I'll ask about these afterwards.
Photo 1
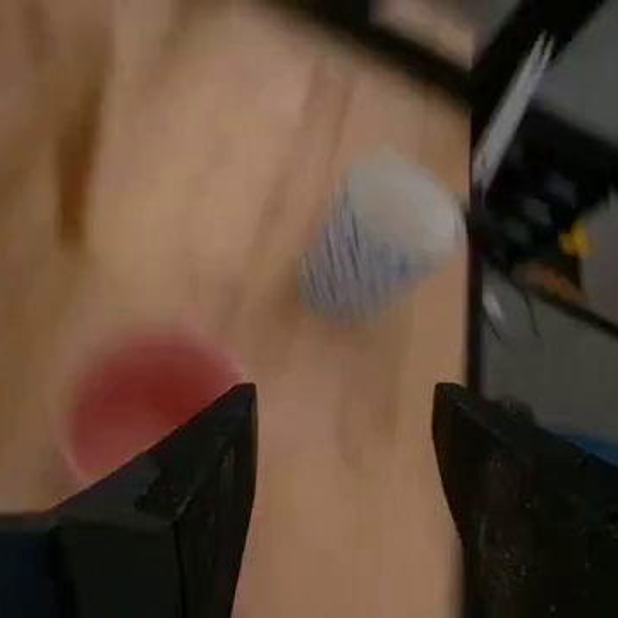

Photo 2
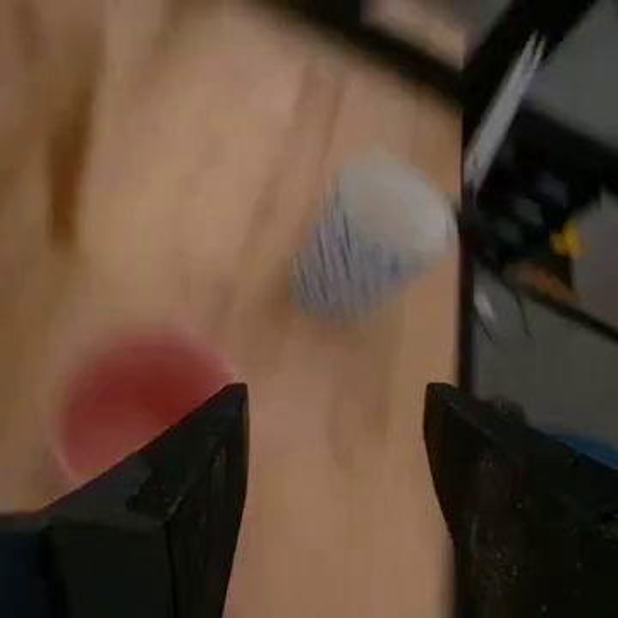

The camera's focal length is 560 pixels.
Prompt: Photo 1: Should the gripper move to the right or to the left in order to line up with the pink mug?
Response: Left.

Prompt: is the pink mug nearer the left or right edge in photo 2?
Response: Left.

